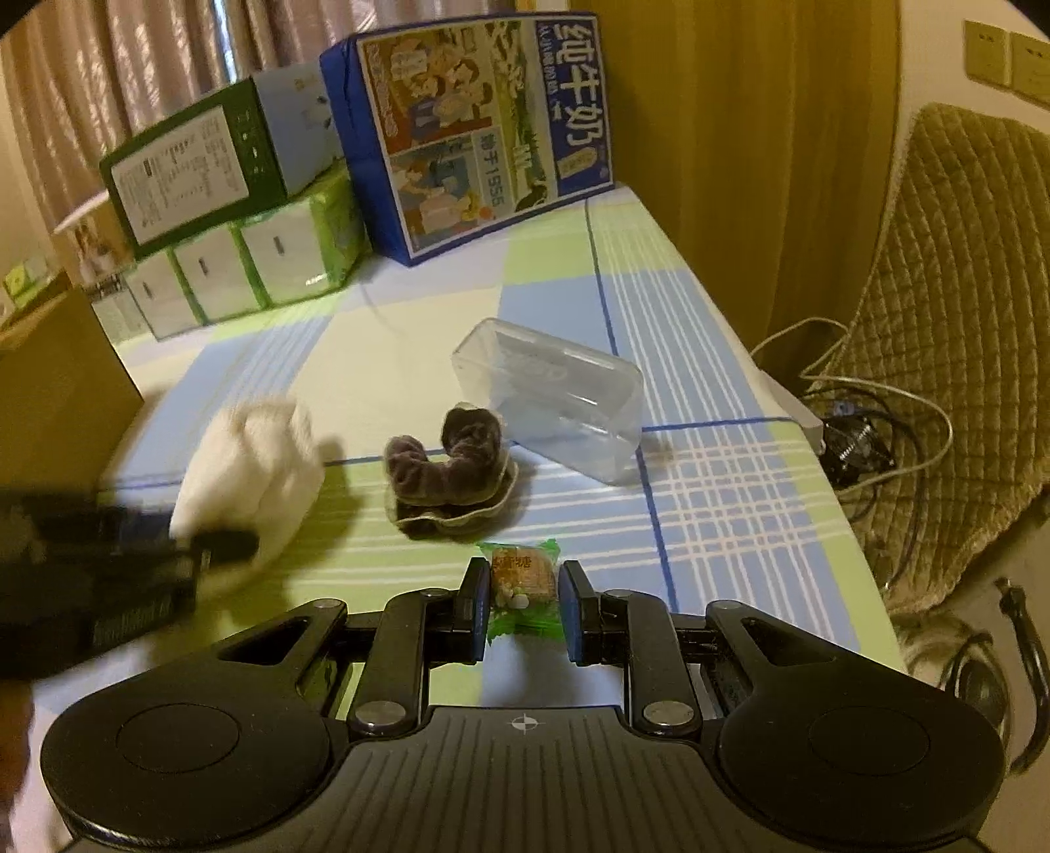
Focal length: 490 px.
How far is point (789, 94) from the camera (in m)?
0.460
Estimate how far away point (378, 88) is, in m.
0.308
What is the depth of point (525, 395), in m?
0.228
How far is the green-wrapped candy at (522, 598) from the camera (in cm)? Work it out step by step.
Real span ≈ 2.7 cm
Endpoints: (519, 545), (525, 634)
Span in pixels = √((525 - 519)² + (634 - 545)²) = 89 px
Depth = focal length · real span / span in pixels = 490 · 2.7 / 89 = 14.9 cm
